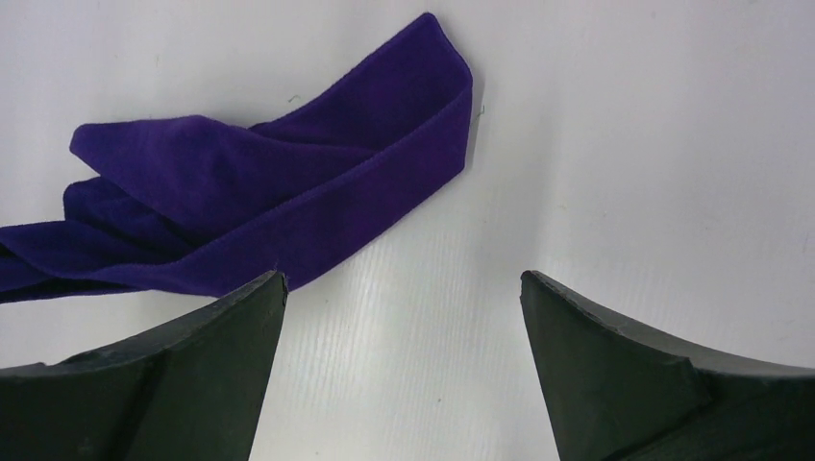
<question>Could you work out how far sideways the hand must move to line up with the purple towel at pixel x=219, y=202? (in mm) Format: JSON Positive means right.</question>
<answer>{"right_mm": -122}</answer>
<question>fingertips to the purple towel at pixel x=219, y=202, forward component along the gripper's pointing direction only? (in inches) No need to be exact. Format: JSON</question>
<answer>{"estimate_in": 4}</answer>
